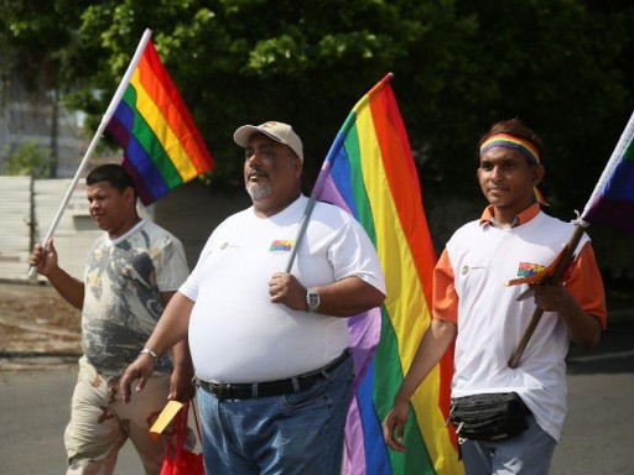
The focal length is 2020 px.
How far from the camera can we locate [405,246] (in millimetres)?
9353

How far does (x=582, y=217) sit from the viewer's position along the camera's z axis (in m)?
6.81

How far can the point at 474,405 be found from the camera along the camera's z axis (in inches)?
285

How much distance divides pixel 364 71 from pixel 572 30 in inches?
209

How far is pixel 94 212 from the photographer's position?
33.1 feet

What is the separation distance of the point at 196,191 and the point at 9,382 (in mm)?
13583

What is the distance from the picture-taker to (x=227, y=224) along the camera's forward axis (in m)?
8.16

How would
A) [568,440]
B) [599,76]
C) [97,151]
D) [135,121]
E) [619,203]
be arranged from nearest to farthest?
[619,203] → [135,121] → [568,440] → [599,76] → [97,151]

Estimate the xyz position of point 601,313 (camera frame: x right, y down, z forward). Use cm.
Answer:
(101, 27, 717)

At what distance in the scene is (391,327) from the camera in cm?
921

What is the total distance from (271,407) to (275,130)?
3.67ft

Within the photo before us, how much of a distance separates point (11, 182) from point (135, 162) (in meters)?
26.6

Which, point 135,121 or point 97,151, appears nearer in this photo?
point 135,121

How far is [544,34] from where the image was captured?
26853 millimetres

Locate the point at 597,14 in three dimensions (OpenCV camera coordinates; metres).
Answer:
(4.07, -3.24, 29.37)

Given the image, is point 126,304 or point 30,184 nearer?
point 126,304

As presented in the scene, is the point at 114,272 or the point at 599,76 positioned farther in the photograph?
the point at 599,76

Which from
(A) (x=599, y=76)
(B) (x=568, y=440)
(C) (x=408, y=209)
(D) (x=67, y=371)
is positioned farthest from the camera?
(A) (x=599, y=76)

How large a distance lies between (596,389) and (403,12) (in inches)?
228

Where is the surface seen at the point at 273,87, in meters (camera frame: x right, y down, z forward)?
(-0.53, -1.83, 24.56)

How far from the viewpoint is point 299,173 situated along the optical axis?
319 inches

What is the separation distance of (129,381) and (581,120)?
21552mm

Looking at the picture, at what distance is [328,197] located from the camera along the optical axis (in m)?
9.17
